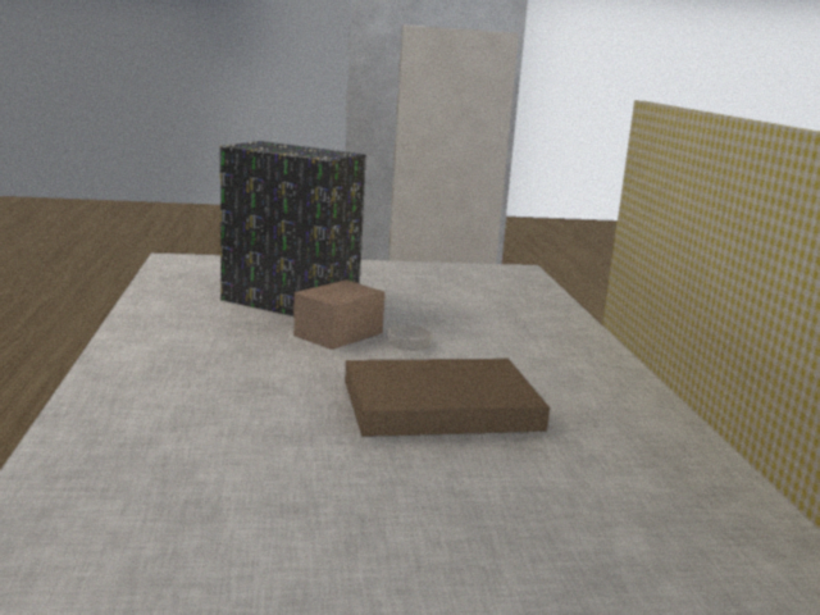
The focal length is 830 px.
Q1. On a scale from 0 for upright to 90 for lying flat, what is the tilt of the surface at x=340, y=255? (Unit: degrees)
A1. 0

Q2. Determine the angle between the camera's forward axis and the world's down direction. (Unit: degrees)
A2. 73

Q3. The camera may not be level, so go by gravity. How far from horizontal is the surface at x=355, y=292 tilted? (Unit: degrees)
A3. 2

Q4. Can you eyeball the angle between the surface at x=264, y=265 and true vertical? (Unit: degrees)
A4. 0

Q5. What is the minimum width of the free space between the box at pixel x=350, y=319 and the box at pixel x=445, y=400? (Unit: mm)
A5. 100

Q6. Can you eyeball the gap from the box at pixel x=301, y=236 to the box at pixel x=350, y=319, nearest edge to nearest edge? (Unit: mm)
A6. 8

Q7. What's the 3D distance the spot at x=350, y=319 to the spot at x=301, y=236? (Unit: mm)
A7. 140

